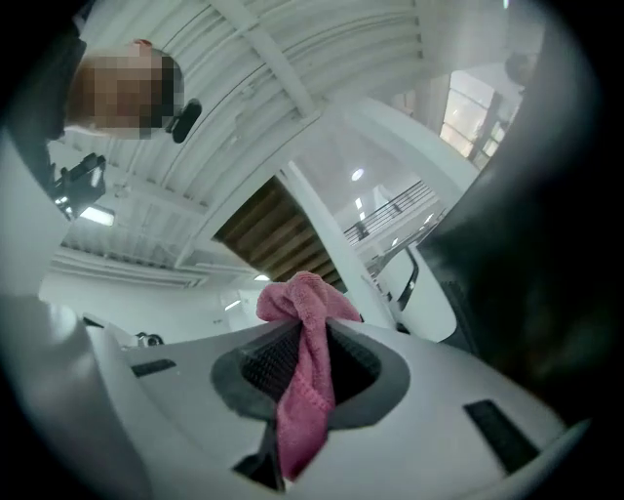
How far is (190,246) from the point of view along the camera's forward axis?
180.0cm

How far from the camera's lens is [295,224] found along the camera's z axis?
2145 millimetres

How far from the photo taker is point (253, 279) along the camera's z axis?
376.1 centimetres

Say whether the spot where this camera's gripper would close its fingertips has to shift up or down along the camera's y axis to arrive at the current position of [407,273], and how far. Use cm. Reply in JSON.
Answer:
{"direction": "down", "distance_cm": 16.3}

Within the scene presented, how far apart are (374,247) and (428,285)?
19.702 feet

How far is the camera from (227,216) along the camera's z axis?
1.748 metres

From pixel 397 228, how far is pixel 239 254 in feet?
21.093

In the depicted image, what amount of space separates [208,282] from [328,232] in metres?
2.967

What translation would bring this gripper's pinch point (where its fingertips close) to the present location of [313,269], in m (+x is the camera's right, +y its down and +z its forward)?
(0.073, 0.343, 2.565)

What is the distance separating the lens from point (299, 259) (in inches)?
99.35

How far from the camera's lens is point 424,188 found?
17.845ft

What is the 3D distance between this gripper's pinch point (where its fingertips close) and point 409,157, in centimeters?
128.3

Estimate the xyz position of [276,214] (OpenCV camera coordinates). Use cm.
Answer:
(-49.4, -48.8, 211.8)

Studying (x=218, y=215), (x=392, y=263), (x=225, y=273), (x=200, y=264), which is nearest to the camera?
(x=392, y=263)

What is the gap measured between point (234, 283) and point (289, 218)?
2369 millimetres

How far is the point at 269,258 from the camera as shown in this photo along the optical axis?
2514 mm

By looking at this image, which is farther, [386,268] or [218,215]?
[218,215]

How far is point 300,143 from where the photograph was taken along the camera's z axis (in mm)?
1378

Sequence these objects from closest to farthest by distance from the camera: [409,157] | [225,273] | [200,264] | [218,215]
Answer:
1. [409,157]
2. [218,215]
3. [200,264]
4. [225,273]

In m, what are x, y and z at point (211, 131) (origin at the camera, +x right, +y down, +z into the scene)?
(-0.972, -1.143, 1.061)

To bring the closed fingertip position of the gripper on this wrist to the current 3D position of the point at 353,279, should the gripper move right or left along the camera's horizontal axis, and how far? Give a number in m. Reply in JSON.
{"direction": "right", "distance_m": 0.316}

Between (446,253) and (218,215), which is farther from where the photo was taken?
(218,215)

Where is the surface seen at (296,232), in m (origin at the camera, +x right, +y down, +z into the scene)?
(-0.206, -0.230, 2.315)

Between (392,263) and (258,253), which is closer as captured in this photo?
(392,263)

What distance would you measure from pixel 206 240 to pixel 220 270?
87.3cm

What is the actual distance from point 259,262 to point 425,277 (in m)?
2.358

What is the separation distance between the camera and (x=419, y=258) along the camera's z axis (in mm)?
1015
